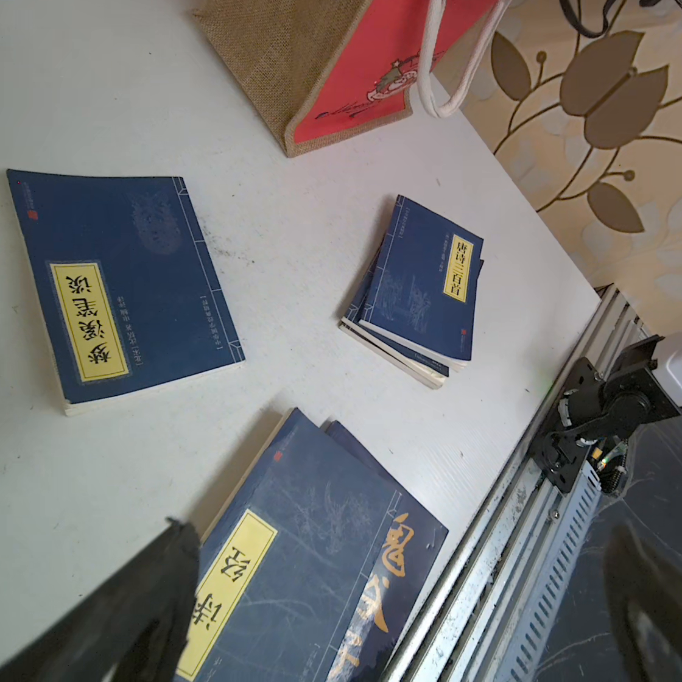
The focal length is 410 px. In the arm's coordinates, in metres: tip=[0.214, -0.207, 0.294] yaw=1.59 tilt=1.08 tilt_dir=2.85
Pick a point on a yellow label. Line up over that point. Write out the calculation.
Yellow label: pixel (100, 358)
Going straight down, the gripper lands at: (224, 561)
Error right in the image ≈ -0.111 m
Error up in the image ≈ 0.123 m
Image right, in the arm's axes = (cos(yaw), sin(yaw)) = (cos(1.59), sin(1.59)) = (-0.019, 1.000)
Image up, in the arm's axes = (-sin(yaw), cos(yaw)) = (-1.000, -0.019)
Move = error right · image right + error up · image up = -0.111 · (-0.019, 1.000) + 0.123 · (-1.000, -0.019) = (-0.121, -0.113) m
Goal = tip + move = (0.214, -0.207) + (-0.121, -0.113) = (0.093, -0.320) m
Distance to move = √((-0.121)² + (-0.113)²) = 0.166 m
Lined up before moving (within 0.02 m)? 0.166 ≥ 0.02, so no
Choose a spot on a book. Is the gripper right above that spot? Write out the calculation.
Book: pixel (141, 330)
Going straight down, the gripper lands at: (224, 561)
Error right in the image ≈ -0.092 m
Error up in the image ≈ 0.152 m
Image right, in the arm's axes = (cos(yaw), sin(yaw)) = (cos(1.59), sin(1.59)) = (-0.019, 1.000)
Image up, in the arm's axes = (-sin(yaw), cos(yaw)) = (-1.000, -0.019)
Move = error right · image right + error up · image up = -0.092 · (-0.019, 1.000) + 0.152 · (-1.000, -0.019) = (-0.150, -0.095) m
Goal = tip + move = (0.214, -0.207) + (-0.150, -0.095) = (0.064, -0.302) m
Distance to move = √((-0.150)² + (-0.095)²) = 0.178 m
Lined up (within 0.02 m)? 0.178 ≥ 0.02, so no
